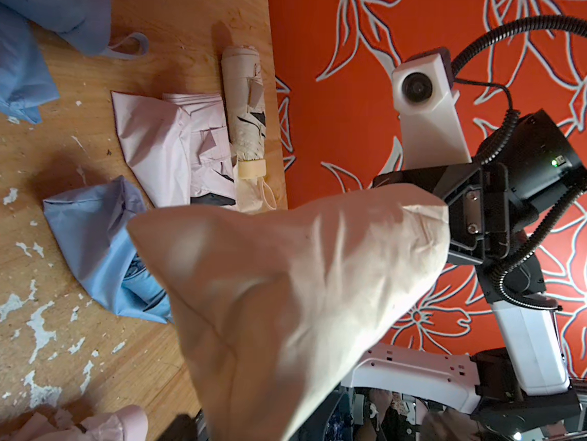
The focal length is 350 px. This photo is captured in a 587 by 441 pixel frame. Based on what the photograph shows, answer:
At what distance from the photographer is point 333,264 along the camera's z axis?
109mm

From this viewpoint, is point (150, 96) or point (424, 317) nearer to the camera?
point (150, 96)

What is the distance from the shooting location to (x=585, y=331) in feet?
2.34

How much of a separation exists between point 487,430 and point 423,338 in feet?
1.28

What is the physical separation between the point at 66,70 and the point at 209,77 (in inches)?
8.18

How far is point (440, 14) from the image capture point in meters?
0.65

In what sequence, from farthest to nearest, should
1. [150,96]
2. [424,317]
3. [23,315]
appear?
1. [424,317]
2. [150,96]
3. [23,315]

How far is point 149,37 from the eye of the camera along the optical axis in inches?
13.46

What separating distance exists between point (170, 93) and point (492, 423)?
547mm

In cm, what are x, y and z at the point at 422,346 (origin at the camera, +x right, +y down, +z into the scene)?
(32.4, 29.8, 84.4)

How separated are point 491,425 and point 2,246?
0.55 meters

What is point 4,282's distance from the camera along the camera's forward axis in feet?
0.69

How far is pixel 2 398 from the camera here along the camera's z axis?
209 millimetres

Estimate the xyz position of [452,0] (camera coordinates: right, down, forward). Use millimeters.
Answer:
(295, -379, 643)

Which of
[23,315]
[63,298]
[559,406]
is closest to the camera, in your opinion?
[23,315]

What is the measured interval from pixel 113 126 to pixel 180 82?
0.12 m

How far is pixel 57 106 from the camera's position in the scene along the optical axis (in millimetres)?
249

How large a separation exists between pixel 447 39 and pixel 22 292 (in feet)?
2.41

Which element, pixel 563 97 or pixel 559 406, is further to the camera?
pixel 563 97

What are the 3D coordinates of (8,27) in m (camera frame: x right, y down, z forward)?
(-0.166, -0.105, 0.214)

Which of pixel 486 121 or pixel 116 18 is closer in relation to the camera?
pixel 116 18

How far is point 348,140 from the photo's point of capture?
76.0cm

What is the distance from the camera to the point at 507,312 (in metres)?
0.35
